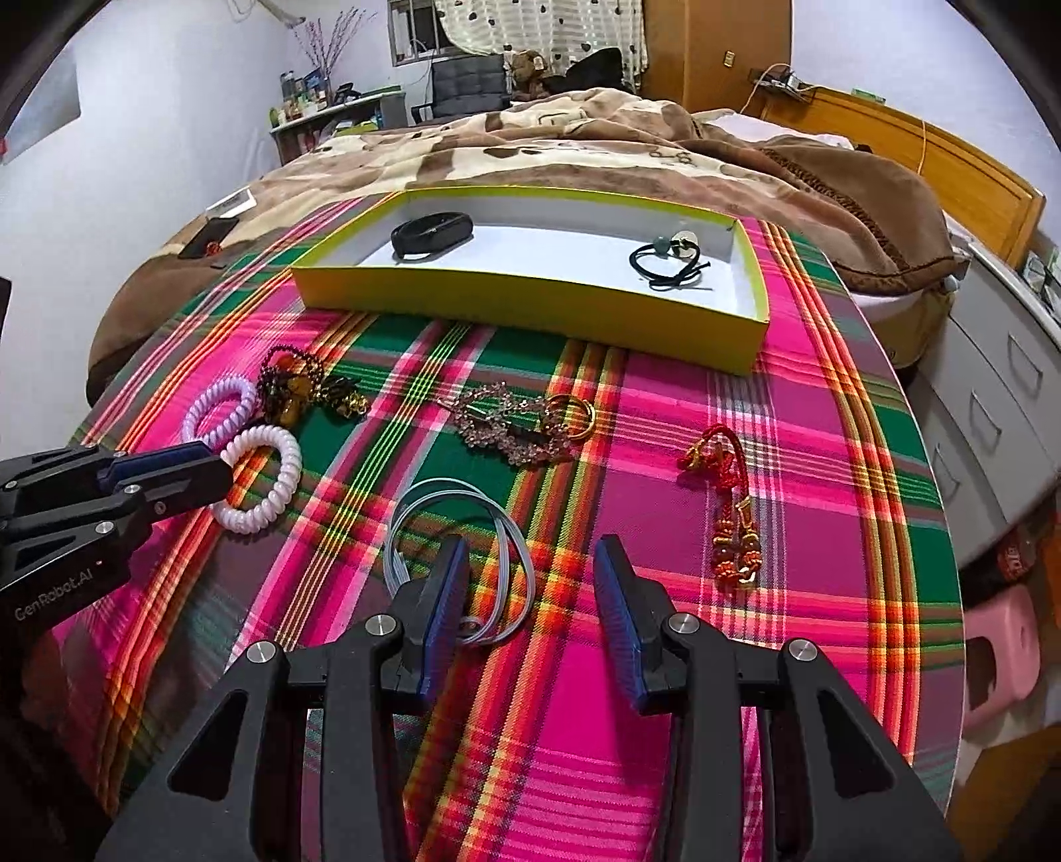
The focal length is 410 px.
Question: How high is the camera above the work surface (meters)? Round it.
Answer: It's 0.12 m up.

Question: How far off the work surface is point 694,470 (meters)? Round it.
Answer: It's 0.00 m up.

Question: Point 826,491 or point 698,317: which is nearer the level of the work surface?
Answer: It's point 826,491.

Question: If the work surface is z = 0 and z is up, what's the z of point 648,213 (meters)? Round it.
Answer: Its height is 0.02 m.

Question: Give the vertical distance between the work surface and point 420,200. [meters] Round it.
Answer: Its height is 0.02 m.

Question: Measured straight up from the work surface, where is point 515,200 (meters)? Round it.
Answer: It's 0.02 m up.

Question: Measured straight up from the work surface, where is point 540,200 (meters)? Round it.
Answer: Its height is 0.02 m.

